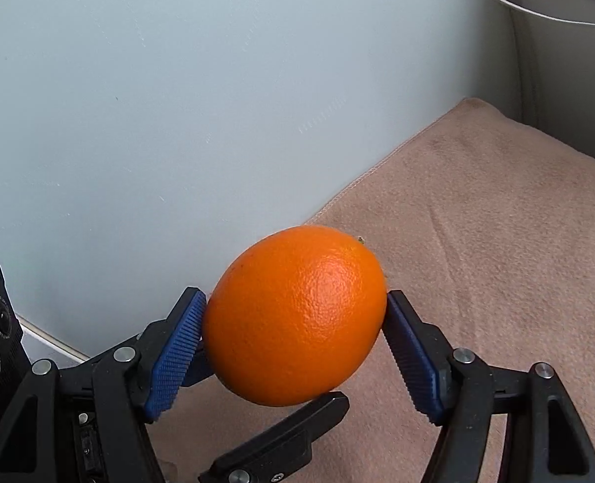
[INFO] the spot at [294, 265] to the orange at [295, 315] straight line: 1.6 centimeters
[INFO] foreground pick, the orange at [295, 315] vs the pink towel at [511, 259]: the orange
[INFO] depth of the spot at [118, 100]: 13.4 centimeters
